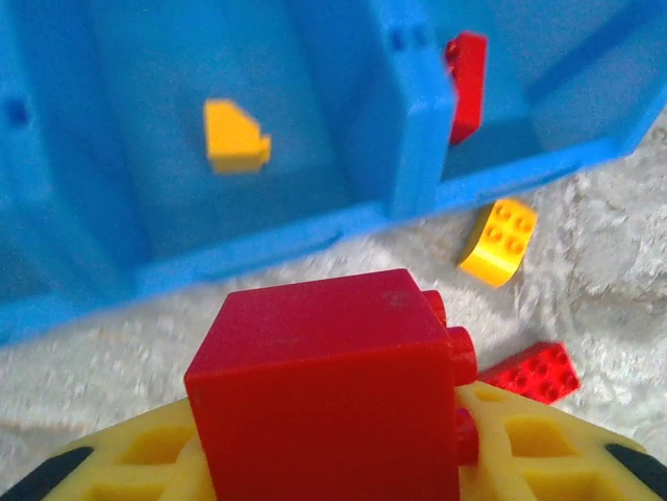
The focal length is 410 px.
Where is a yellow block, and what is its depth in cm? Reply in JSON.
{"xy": [496, 244], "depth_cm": 26.4}
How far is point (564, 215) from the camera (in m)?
0.298
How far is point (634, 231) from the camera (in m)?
0.307
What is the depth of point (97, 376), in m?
0.228
